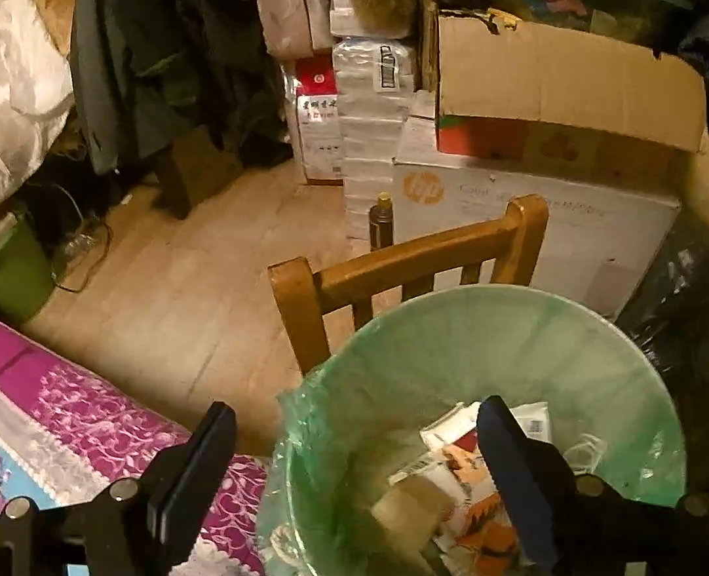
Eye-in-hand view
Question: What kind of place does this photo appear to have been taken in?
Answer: A cluttered room indoors

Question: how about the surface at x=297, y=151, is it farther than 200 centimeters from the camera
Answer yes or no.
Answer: No

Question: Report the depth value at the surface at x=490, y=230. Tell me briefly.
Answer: It's 33.4 centimeters away.

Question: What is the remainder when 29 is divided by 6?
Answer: Five

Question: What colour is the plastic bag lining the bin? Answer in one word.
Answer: Green

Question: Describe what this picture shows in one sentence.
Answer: A gripper is held over a lined bin containing some rubbish, with a wooden chair, stacked boxes and patterned fabric around it in a cluttered room.

